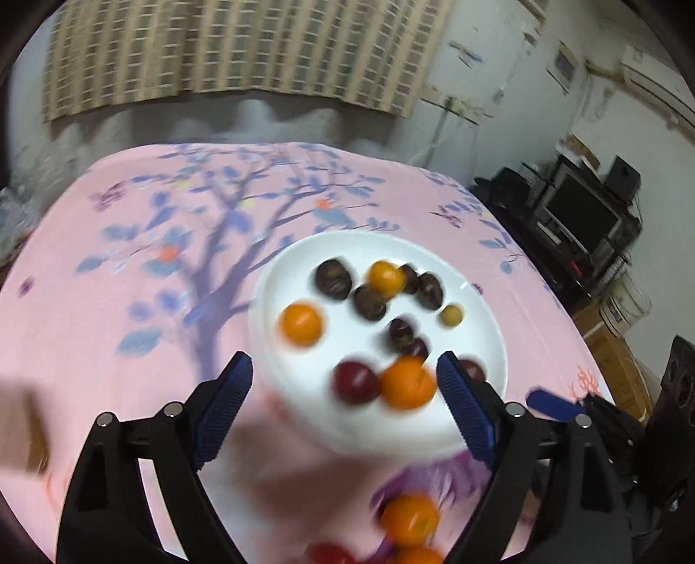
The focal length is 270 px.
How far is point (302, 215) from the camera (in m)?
0.35
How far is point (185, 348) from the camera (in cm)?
19.4
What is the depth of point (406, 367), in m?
0.19
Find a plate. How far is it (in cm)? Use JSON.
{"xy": [423, 433], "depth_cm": 19.0}
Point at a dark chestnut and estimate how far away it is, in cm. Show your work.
Location: (331, 279)
Opposite edges: (320, 264), (346, 297)
Span in the image = √((346 − 320)² + (297 − 264)²) = 42 px
Actual span ≈ 4.2 cm
Distance from the camera = focal length × actual span / span in the image = 270 × 4.2 / 42 = 27.0 cm
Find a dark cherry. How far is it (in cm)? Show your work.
Location: (355, 382)
Opposite edges: (332, 383), (380, 383)
Span in the image = 380 − 332 = 48 px
Actual span ≈ 3.4 cm
Distance from the camera = focal length × actual span / span in the image = 270 × 3.4 / 48 = 19.1 cm
